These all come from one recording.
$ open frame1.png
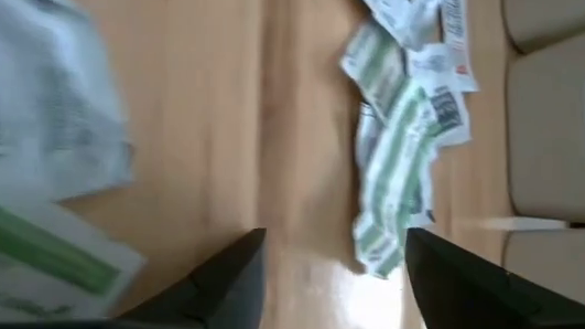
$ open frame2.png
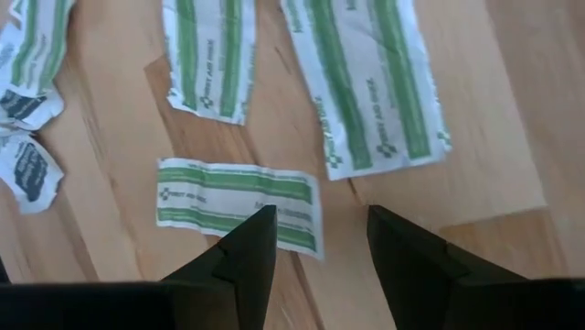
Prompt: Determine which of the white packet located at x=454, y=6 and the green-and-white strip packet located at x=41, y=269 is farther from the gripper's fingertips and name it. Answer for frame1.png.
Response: The white packet

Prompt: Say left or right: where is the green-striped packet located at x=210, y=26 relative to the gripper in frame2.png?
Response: Left

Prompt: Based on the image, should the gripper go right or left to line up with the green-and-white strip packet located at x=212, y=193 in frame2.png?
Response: Left

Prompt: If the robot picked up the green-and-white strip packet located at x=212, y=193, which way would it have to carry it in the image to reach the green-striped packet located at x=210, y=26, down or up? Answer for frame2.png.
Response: Up

